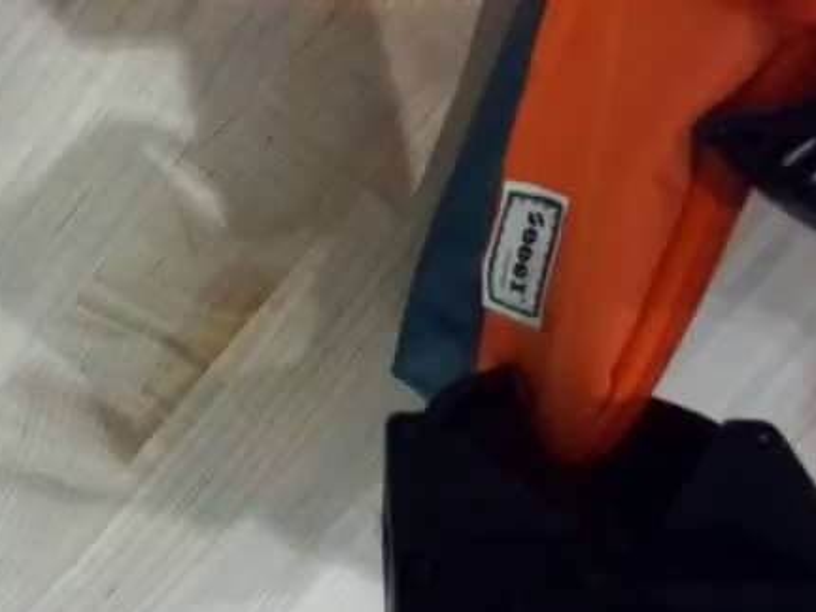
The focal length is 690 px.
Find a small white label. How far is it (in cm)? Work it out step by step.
Pixel: (520, 257)
Edge pixels: (508, 314), (536, 187)
Apparent size = sqrt((536 - 508)^2 + (314 - 187)^2) = 130 px
True size ≈ 3.3 cm
Depth = focal length * true size / apparent size = 690 * 3.3 / 130 = 17.5 cm
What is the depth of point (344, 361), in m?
0.241
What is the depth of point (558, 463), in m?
0.171
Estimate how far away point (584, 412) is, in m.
0.168
